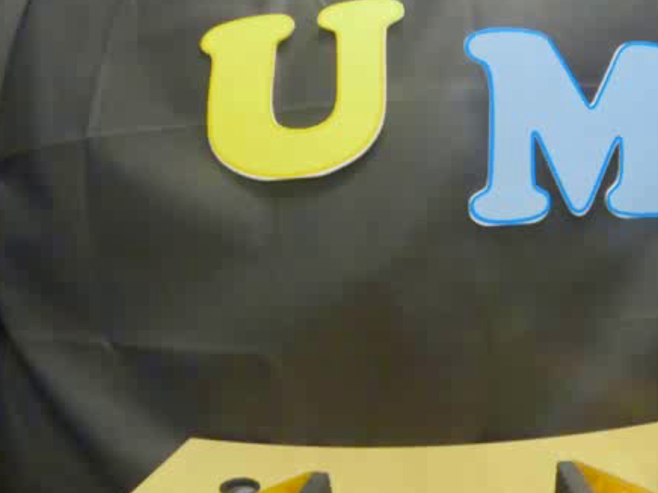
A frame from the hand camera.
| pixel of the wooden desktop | (439, 487) |
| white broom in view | no |
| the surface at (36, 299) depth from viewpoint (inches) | 33.3 |
